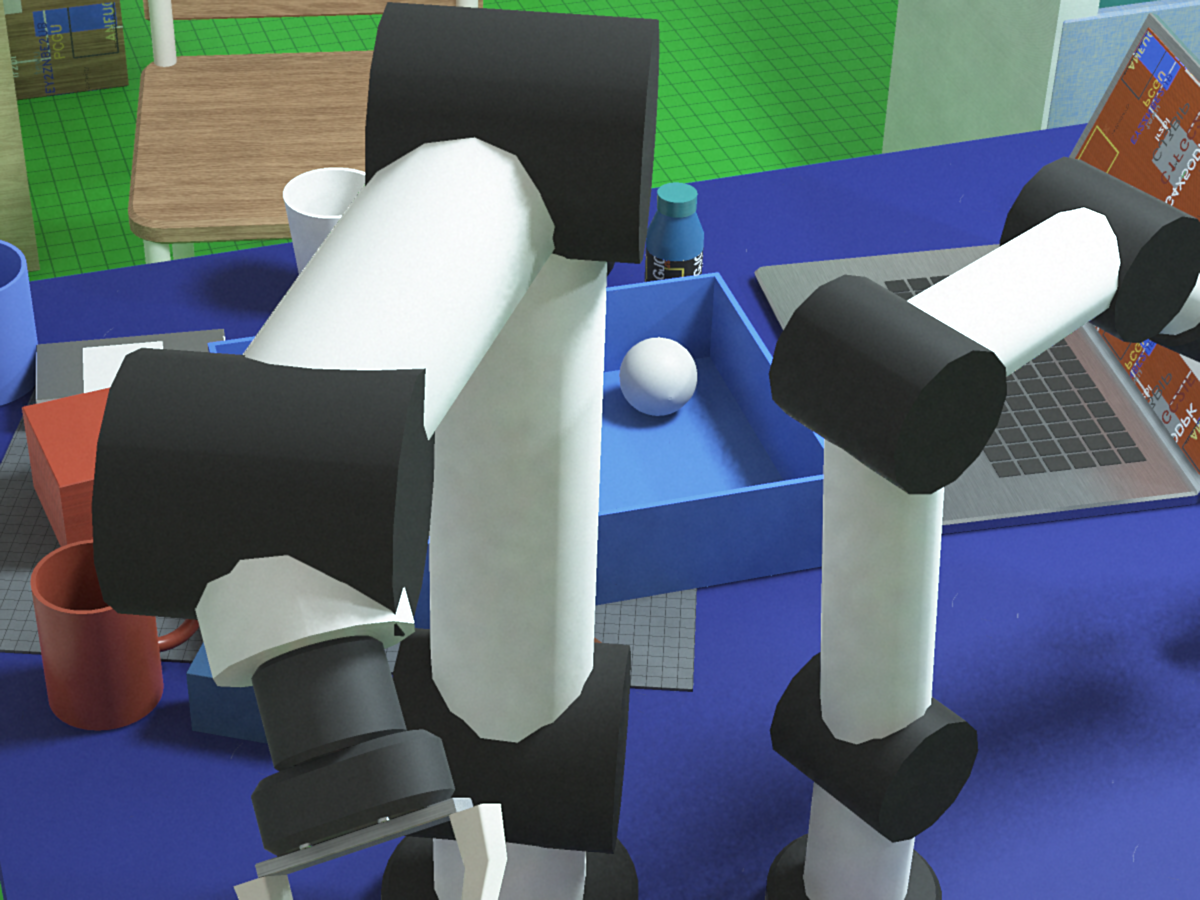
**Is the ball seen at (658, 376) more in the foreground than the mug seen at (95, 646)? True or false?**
False.

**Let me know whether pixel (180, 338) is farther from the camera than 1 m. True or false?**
True.

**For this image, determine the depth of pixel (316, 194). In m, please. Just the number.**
1.80

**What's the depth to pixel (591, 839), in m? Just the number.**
1.18

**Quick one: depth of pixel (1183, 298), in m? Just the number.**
1.25

